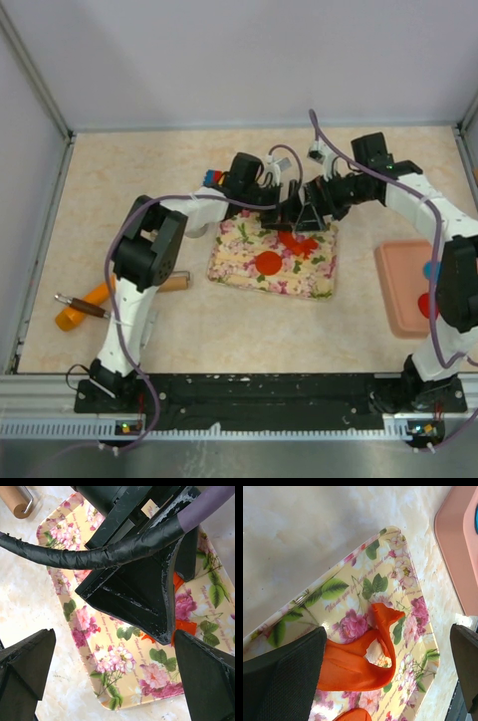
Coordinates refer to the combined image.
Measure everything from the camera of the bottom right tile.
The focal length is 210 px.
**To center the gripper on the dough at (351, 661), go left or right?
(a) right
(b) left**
b

